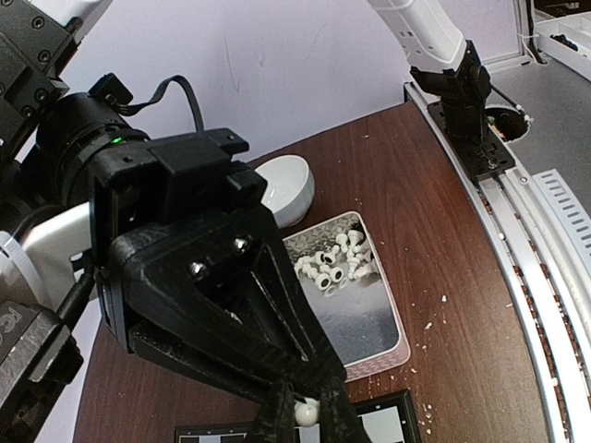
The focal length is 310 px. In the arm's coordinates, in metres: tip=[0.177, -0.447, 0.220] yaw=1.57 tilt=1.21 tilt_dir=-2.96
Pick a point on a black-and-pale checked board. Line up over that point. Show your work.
Black-and-pale checked board: at (389, 419)
Spot straight below the gripper: (308, 392)
Gap right in the image: about -0.013 m (measured in the arm's xy plane; from this camera angle, the point appears right of the landing spot)
Gap up in the image: about 0.012 m (measured in the arm's xy plane; from this camera angle, the point appears below the landing spot)
Image right, in the arm's axes = (cos(yaw), sin(yaw)) = (cos(1.57), sin(1.57)) = (0.001, 1.000)
Image up, in the arm's axes = (-sin(yaw), cos(yaw)) = (-1.000, 0.001)
Move = gap right * image right + gap up * image up = -0.013 * (0.001, 1.000) + 0.012 * (-1.000, 0.001) = (-0.012, -0.013) m
New position = tip + move = (0.177, -0.447) + (-0.012, -0.013) = (0.165, -0.460) m
Length of the move = sqrt((-0.012)^2 + (-0.013)^2) = 0.018 m
Lined up before moving (within 0.02 m)? 0.018 < 0.02, so yes
